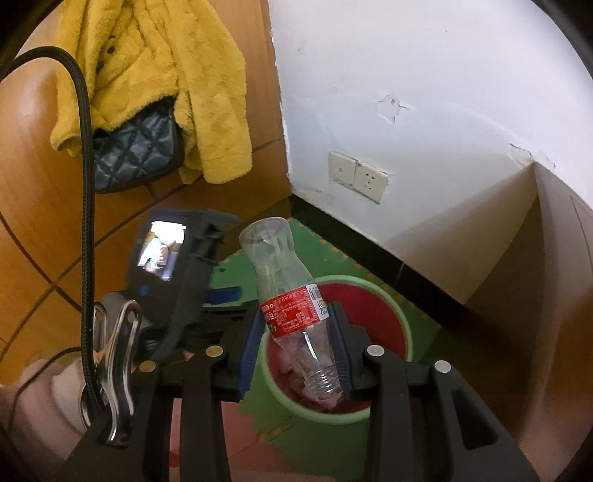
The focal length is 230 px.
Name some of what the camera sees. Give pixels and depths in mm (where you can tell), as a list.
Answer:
- yellow fleece coat (155, 74)
- wooden cabinet (44, 222)
- clear plastic bottle (282, 274)
- bin (404, 323): 331 mm

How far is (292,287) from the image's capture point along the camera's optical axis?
0.114m

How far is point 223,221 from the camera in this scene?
0.581 feet

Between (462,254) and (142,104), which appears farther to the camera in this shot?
(462,254)

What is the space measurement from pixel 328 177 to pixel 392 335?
1.494 ft

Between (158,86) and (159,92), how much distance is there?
0.012 meters

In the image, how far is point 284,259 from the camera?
120 mm

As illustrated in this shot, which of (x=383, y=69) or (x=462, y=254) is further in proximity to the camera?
(x=462, y=254)

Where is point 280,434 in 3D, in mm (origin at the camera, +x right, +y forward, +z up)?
(-34, 414, -436)

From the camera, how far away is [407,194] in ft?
1.484

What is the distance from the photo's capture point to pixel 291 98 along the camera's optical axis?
0.544 metres

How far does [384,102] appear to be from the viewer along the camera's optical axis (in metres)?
0.361

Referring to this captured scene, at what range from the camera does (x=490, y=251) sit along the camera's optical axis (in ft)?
1.108

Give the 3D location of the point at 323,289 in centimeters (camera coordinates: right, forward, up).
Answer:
(5.3, 42.2, -7.4)

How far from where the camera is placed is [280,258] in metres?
0.119

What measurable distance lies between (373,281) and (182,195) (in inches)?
23.25

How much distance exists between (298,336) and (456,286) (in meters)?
0.517

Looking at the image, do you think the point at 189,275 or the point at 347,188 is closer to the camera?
the point at 189,275
